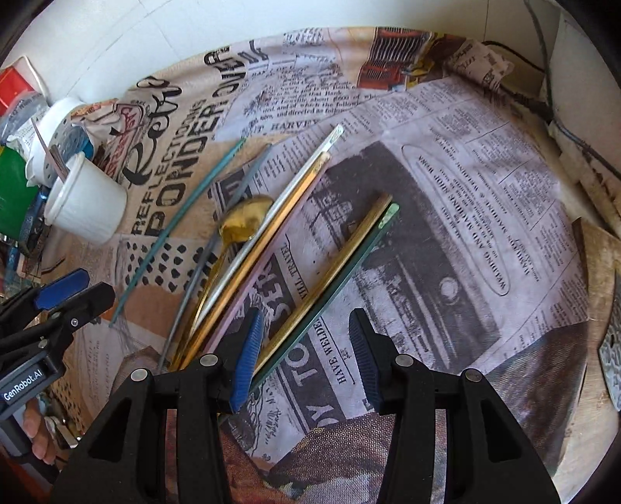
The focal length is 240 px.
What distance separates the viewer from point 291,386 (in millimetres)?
133

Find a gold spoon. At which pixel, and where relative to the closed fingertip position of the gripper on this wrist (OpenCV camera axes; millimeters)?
(243,227), offset (-45, -57, 39)

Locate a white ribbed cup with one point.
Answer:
(87, 207)

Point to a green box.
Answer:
(12, 194)

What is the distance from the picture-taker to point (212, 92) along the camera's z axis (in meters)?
0.268

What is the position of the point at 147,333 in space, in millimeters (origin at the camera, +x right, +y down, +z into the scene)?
(-136, 67, 169)

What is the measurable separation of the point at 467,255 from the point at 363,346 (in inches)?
3.90

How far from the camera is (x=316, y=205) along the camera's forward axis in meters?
0.165

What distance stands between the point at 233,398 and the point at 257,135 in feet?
0.716

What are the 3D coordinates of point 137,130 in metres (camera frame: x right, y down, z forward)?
(-0.292, -0.221, 0.302)

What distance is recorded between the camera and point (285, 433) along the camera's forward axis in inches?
4.84

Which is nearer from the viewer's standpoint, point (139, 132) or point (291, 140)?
point (291, 140)

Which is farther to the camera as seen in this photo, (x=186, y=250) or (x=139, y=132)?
(x=139, y=132)

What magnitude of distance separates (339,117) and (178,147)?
0.621 ft

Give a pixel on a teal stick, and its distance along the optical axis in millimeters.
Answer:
[172, 223], 194 millimeters

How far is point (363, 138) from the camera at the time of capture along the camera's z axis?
17.6 cm

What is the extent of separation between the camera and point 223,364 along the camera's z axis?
73 millimetres

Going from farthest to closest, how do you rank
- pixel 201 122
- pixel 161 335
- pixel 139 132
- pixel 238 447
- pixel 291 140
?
pixel 139 132 > pixel 201 122 > pixel 291 140 > pixel 161 335 > pixel 238 447

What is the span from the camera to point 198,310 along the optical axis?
0.522 feet

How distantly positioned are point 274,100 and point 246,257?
179 mm

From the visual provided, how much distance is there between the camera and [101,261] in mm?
217

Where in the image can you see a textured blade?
(613,349)
